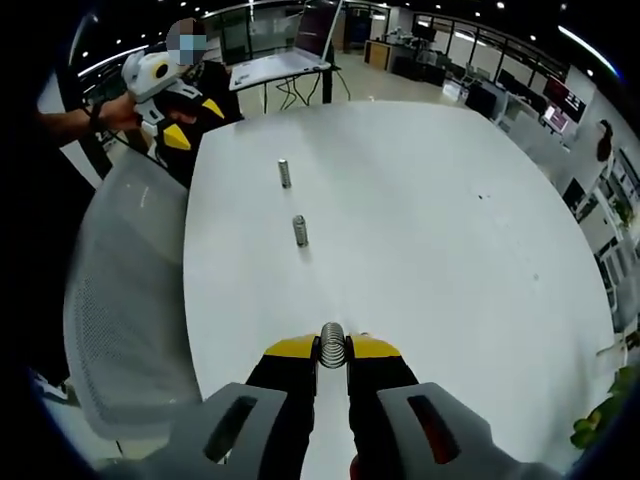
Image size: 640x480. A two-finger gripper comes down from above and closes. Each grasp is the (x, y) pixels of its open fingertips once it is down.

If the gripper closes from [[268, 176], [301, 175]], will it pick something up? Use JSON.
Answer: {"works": true}

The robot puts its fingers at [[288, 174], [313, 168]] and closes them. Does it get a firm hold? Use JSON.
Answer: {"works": false, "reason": "finger_hits_object"}

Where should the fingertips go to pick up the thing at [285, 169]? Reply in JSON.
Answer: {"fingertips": [[267, 177], [302, 173]]}

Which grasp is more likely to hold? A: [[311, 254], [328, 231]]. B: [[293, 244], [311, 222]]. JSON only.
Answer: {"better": "B", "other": "misses"}

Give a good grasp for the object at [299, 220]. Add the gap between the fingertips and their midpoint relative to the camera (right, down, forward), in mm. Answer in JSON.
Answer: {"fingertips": [[282, 234], [320, 231]], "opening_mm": 51, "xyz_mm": [-36, -15, 278]}

